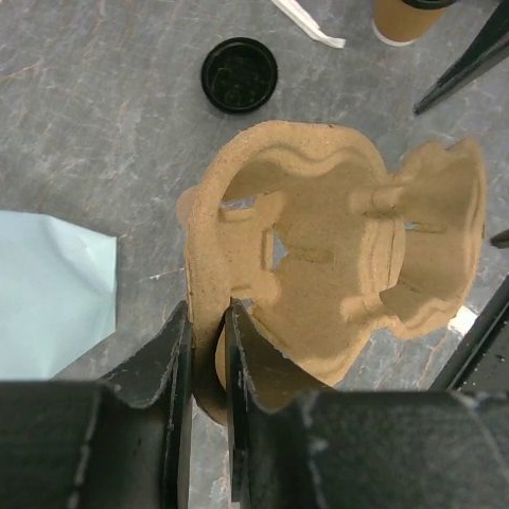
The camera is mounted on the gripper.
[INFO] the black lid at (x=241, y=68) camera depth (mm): 492
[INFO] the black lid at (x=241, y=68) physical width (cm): 8.7
